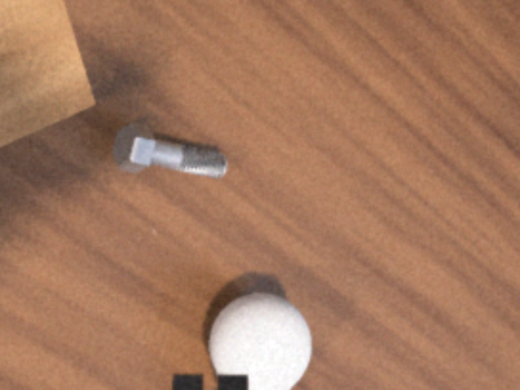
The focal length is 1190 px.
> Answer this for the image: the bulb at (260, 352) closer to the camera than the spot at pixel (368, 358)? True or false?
True
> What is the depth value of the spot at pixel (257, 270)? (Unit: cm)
29.1 cm
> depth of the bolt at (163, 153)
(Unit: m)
0.259 m
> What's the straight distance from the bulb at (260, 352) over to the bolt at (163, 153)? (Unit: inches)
2.0 in
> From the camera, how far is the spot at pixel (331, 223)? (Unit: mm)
301 mm
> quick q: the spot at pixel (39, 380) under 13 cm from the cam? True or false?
False
